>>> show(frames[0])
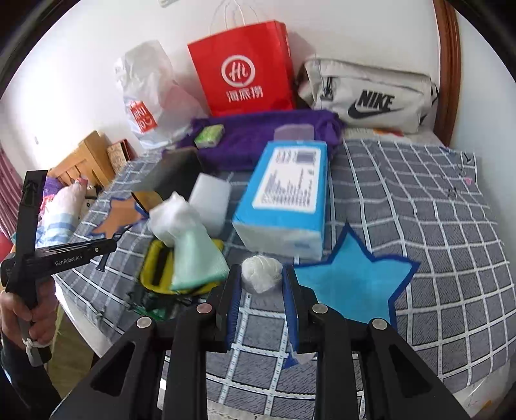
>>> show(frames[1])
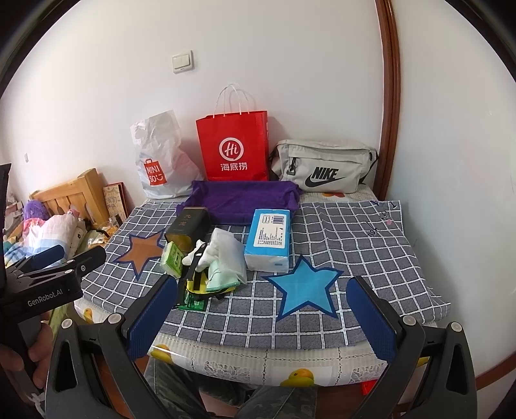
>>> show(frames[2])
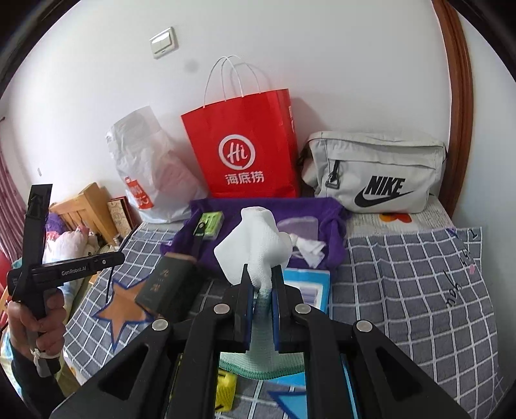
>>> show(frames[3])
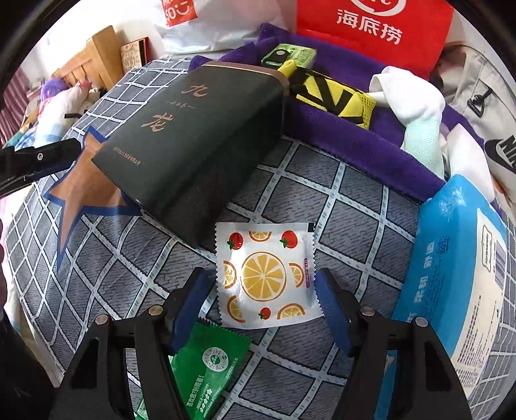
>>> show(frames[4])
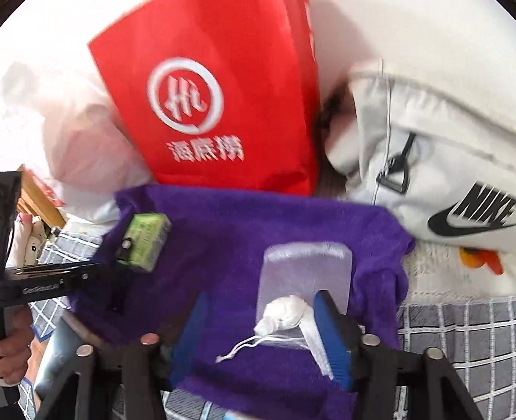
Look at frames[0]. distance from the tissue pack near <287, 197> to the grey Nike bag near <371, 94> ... 36 centimeters
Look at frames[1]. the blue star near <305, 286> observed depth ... 38 centimeters
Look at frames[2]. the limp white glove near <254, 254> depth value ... 12 centimeters
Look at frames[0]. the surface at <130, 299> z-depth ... 21 centimeters
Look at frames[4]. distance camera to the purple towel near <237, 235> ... 26 centimeters
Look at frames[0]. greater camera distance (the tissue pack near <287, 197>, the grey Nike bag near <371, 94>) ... the grey Nike bag
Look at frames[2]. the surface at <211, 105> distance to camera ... 36 centimeters
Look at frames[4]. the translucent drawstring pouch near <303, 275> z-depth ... 21 centimeters
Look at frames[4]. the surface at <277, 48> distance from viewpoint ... 15 centimeters
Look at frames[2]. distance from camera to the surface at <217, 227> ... 44 centimeters
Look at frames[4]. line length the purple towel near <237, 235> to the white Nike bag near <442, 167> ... 23 centimeters
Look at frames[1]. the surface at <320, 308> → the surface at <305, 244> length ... 18 centimeters
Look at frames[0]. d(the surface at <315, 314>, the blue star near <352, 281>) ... 13 centimeters
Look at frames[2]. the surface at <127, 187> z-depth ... 46 centimeters
